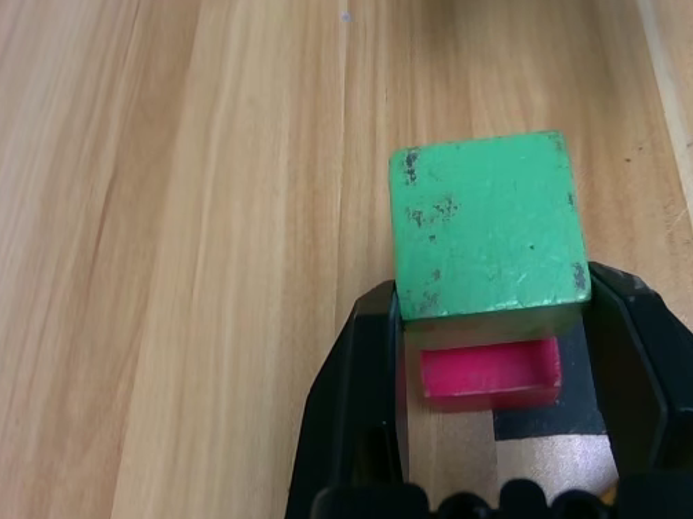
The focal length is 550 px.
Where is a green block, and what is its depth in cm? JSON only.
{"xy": [492, 266], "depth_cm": 11.6}
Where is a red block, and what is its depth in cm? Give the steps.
Pixel: (510, 376)
Opposite edges: (424, 385), (559, 370)
Apparent size = sqrt((559 - 424)^2 + (385 - 370)^2) = 136 px
Actual size: about 3.9 cm
Distance = focal length * actual size / apparent size = 550 * 3.9 / 136 = 15.8 cm
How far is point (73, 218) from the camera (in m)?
0.240
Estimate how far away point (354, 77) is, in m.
0.252
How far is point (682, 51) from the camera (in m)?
0.237
